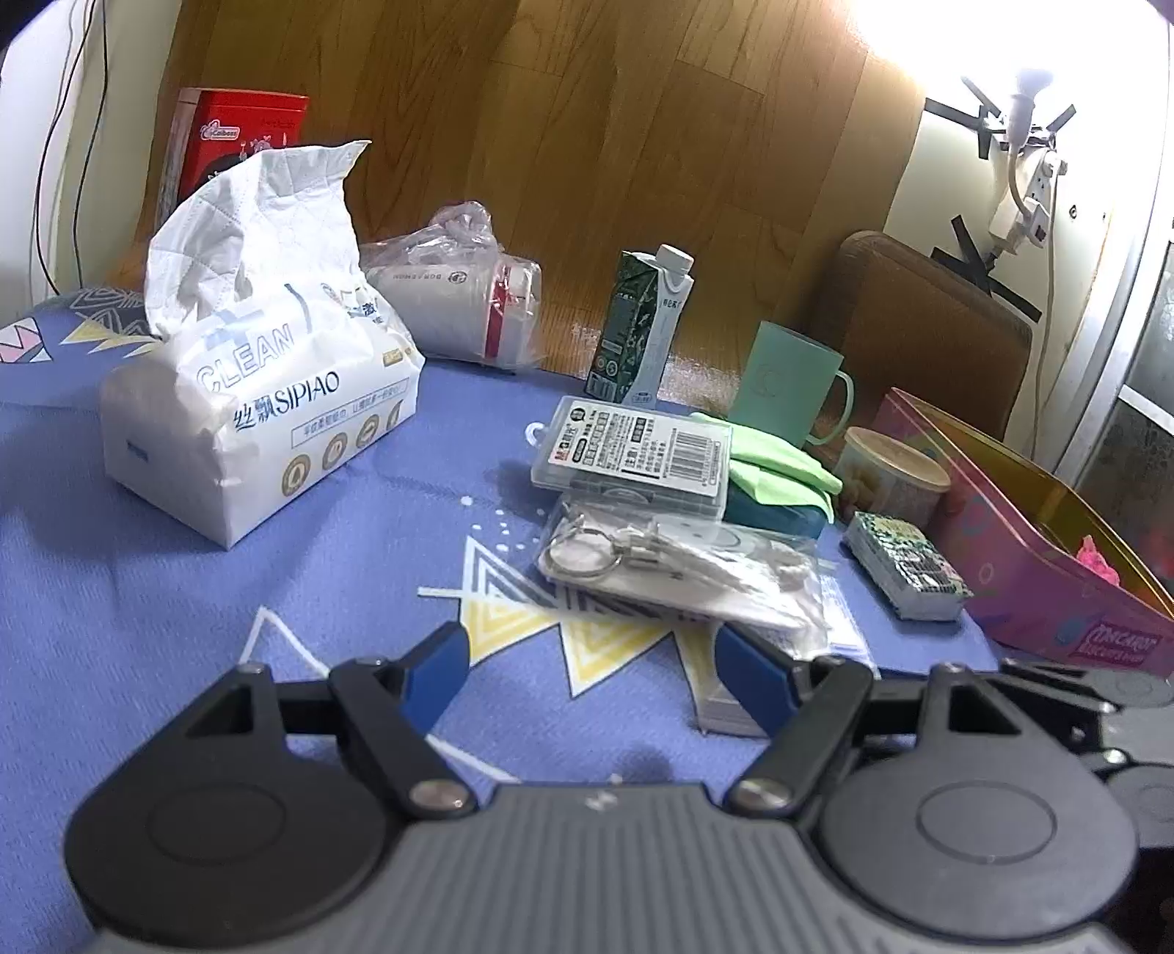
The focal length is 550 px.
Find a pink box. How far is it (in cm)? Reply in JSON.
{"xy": [1028, 544], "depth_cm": 24.4}
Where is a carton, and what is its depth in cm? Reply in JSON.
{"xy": [646, 331], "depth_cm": 39.2}
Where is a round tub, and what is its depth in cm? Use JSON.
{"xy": [896, 470], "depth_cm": 31.5}
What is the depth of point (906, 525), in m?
0.308
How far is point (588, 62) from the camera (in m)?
0.355
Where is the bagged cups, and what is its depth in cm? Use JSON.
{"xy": [470, 294], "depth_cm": 36.1}
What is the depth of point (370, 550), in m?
0.188
